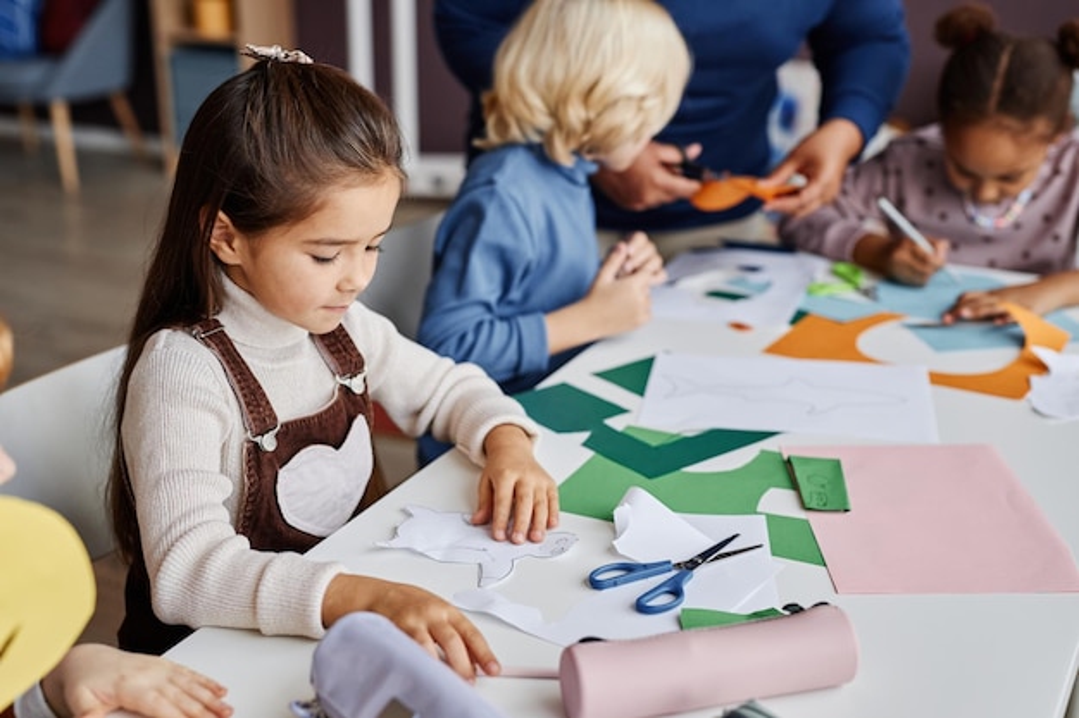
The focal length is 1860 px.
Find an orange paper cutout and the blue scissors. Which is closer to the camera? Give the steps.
Orange paper cutout: pixel (988, 383), depth ≈ 187.6 cm
Blue scissors: pixel (666, 588), depth ≈ 145.6 cm
Compare the depths: 145.6 < 187.6
Closer to the camera: blue scissors
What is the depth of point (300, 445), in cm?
164.5
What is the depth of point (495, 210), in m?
1.969
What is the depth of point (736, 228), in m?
2.451
